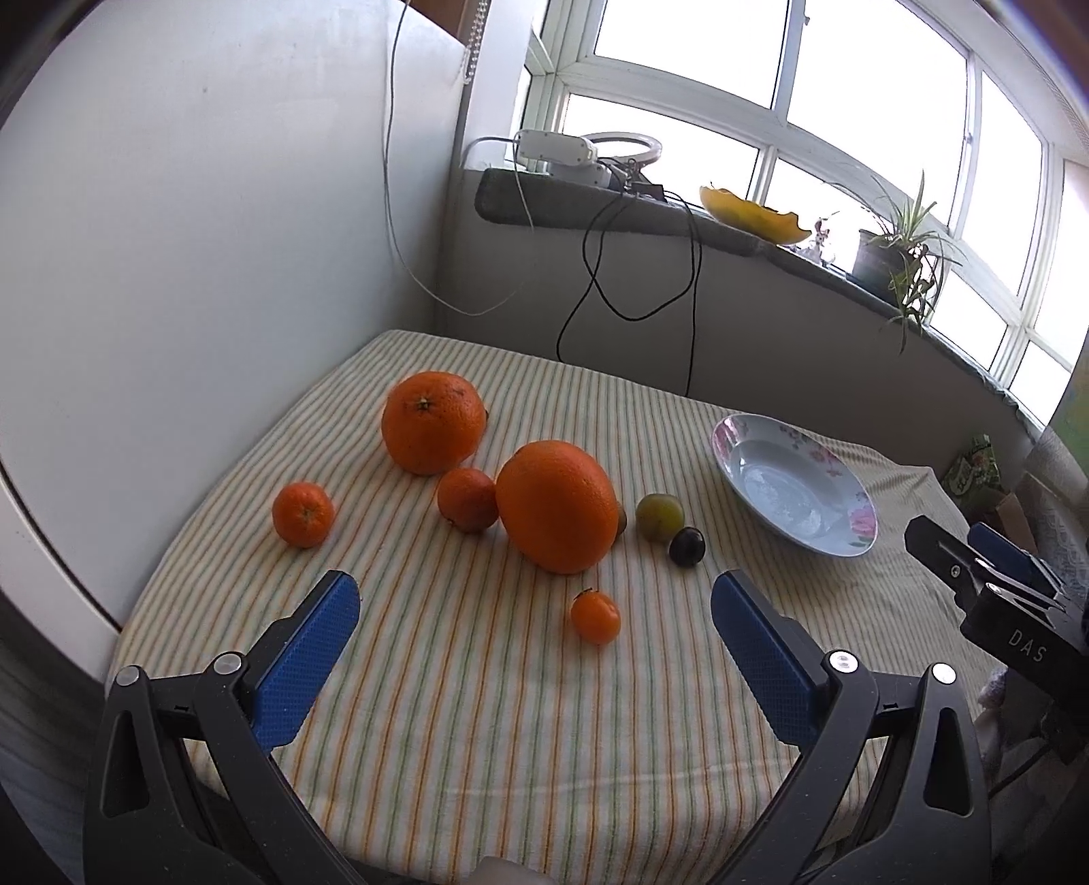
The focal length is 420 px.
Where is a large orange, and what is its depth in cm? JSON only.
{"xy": [553, 495], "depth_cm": 20.7}
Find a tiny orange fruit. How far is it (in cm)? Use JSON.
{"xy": [467, 493], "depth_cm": 23.3}
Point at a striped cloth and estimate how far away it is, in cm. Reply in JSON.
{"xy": [463, 732], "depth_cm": 15.1}
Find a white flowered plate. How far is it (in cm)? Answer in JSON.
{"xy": [784, 474], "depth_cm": 34.5}
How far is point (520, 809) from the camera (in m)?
0.126
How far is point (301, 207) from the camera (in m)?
0.249
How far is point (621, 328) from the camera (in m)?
0.608
